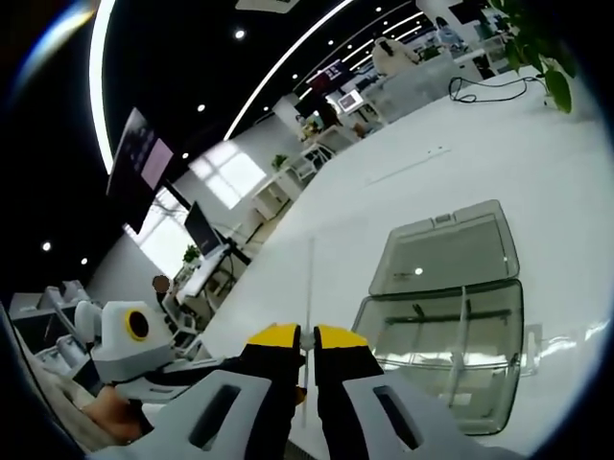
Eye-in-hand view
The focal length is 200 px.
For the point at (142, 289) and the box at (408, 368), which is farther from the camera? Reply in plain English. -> The point at (142, 289) is further.
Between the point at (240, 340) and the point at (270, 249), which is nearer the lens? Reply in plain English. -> It looks like the point at (240, 340) is nearer.
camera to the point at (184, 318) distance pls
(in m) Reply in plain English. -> The point at (184, 318) sits about 2.13 metres away.
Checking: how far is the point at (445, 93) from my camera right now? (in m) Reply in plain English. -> I'd say 0.63 metres.
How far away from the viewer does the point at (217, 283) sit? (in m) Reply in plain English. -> Depth: 3.46 metres.
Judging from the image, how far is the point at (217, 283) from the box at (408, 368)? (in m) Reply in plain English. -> The distance is about 3.85 metres.
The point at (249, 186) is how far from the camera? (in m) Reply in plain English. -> Approximately 5.15 metres.
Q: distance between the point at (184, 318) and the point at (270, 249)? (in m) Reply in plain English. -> About 2.28 metres, straight-line.
